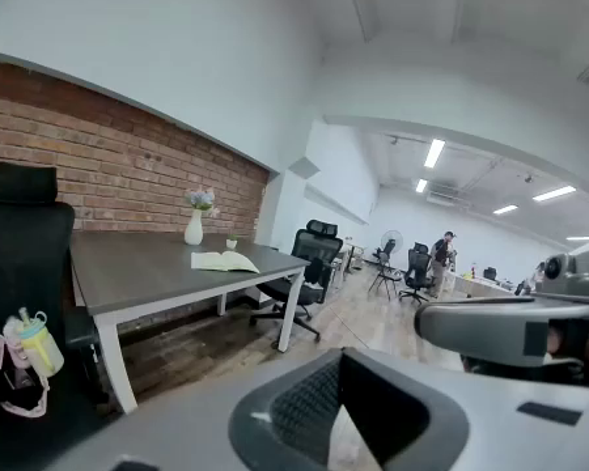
Q1. For the book @ <224, 261> and the surface at <444, 179>, whose distance to the camera is larger?
A1. the surface at <444, 179>

Q2. please estimate depth for the surface at <478, 236>
A rough figure will do.
A2. 3.9 m

Q3. What's the camera's distance to the surface at <236, 249>? A rough figure will do.
A3. 1.3 m

Q4. Out of the surface at <344, 196> and the surface at <223, 365>, which is closer in?
A4. the surface at <223, 365>

Q5. When you look at this photo, can you tell me which of the two, the surface at <410, 139> or the surface at <367, 135>, is positioned farther away from the camera that took it?
A5. the surface at <367, 135>

Q6. How far is it from the surface at <478, 236> over to the book @ <224, 261>? A rough figure will do.
A6. 5.9 m

